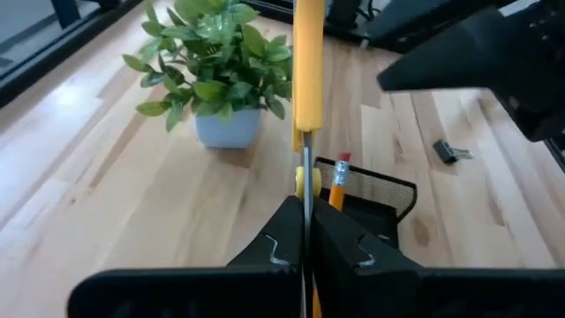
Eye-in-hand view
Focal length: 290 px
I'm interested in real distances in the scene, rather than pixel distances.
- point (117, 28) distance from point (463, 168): 549 mm
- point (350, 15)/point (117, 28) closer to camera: point (117, 28)
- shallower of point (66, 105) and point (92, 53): point (66, 105)
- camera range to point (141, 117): 333 mm
